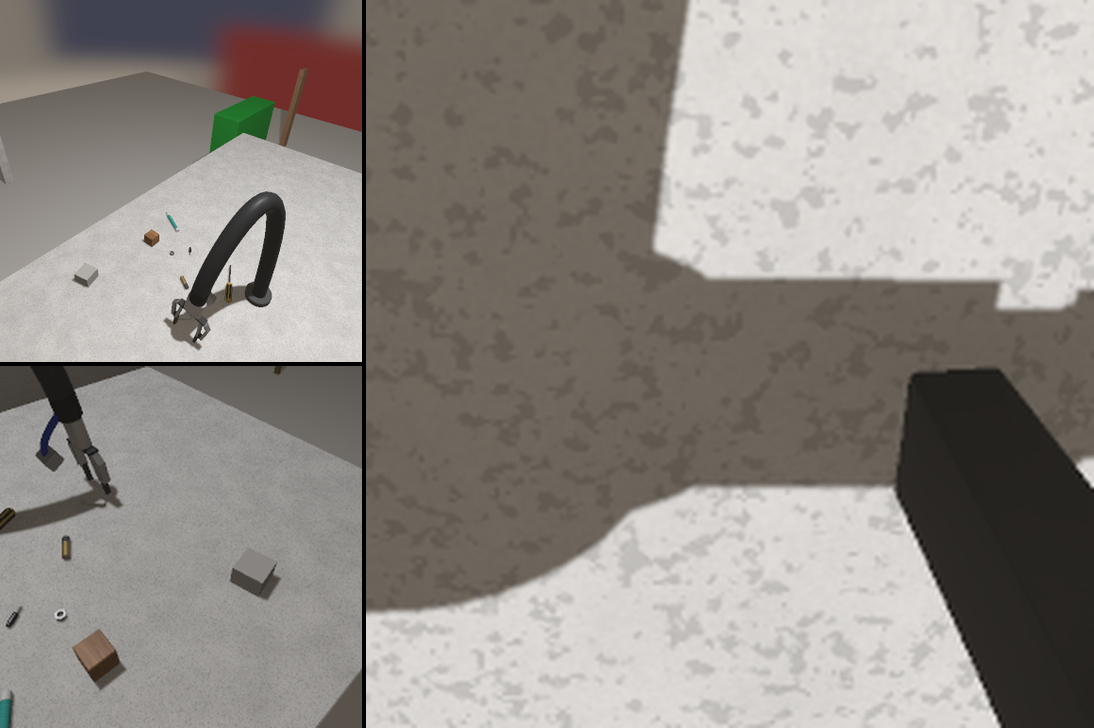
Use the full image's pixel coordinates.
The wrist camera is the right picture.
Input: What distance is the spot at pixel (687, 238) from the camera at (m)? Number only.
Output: 0.117
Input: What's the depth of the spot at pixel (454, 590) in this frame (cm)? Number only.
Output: 13.9
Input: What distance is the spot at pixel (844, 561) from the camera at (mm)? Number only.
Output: 140
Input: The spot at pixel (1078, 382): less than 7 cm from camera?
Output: no
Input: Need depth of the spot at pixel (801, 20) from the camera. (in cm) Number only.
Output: 10.7
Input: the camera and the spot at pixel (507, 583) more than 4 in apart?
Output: yes
